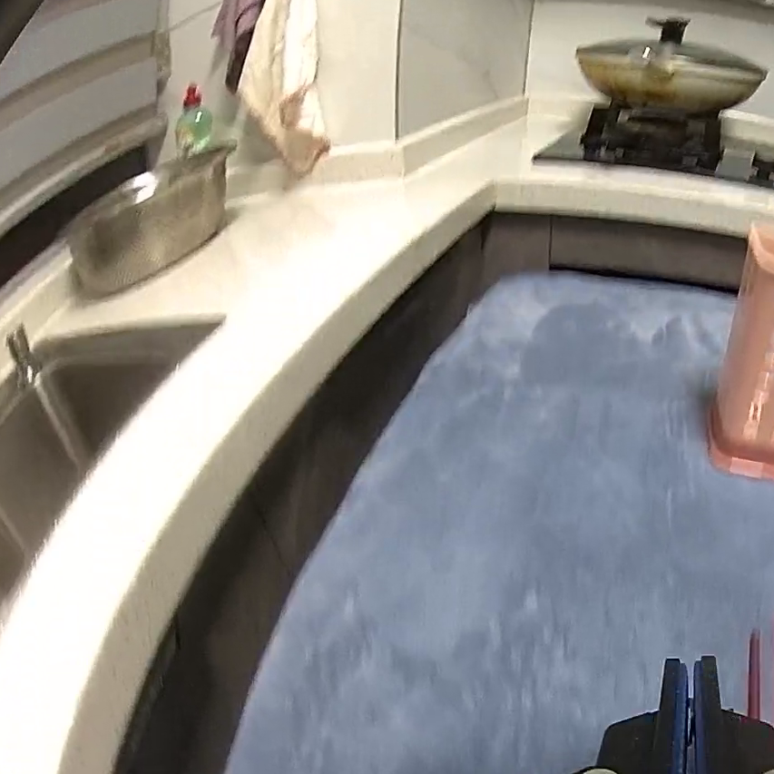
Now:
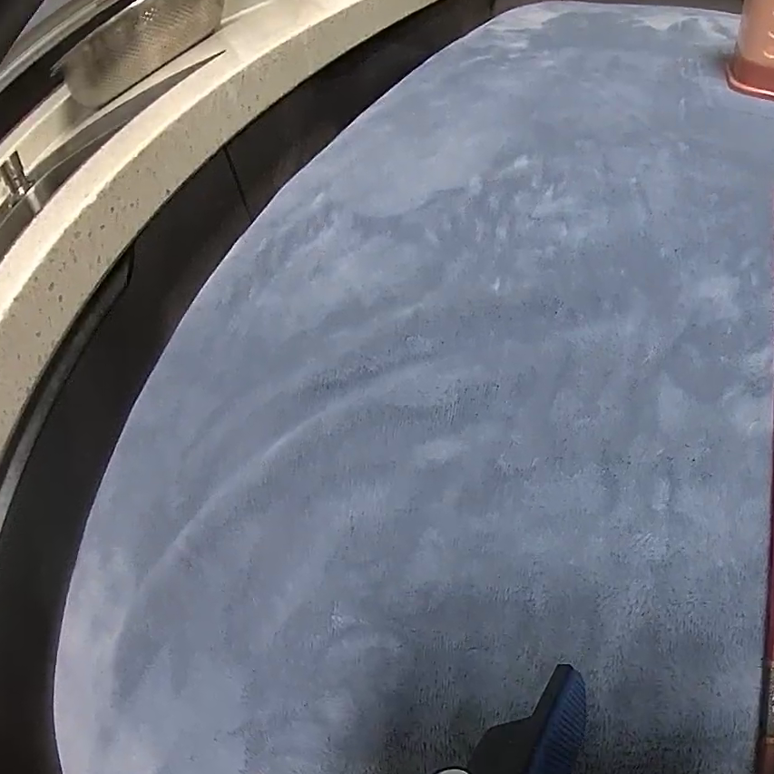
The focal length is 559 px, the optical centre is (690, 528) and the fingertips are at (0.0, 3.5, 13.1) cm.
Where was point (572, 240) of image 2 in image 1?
[586, 726]
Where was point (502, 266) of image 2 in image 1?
[534, 751]
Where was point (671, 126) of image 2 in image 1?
[660, 543]
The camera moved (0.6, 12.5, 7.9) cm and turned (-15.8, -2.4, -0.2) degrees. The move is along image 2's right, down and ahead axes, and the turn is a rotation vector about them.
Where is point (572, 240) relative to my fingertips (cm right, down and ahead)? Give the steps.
In image 1: (586, 726)
Lens distortion: too large to triangulate
Depth by eye: about 18.3 cm
Right of the camera: about -4.3 cm
Down from the camera: about -10.6 cm
From the fingertips = (right, down, depth) - fingertips = (-4.3, -10.6, 18.3) - (0.0, 3.5, 13.1) = (-4.3, -14.1, 5.2) cm
Between the fingers? no
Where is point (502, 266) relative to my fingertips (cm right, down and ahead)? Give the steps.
In image 1: (534, 751)
Lens distortion: too large to triangulate
Depth by eye: about 17.5 cm
Right of the camera: about -6.7 cm
Down from the camera: about -9.3 cm
From the fingertips = (right, down, depth) - fingertips = (-6.7, -9.3, 17.5) - (0.0, 3.5, 13.1) = (-6.7, -12.8, 4.4) cm
Between the fingers? no
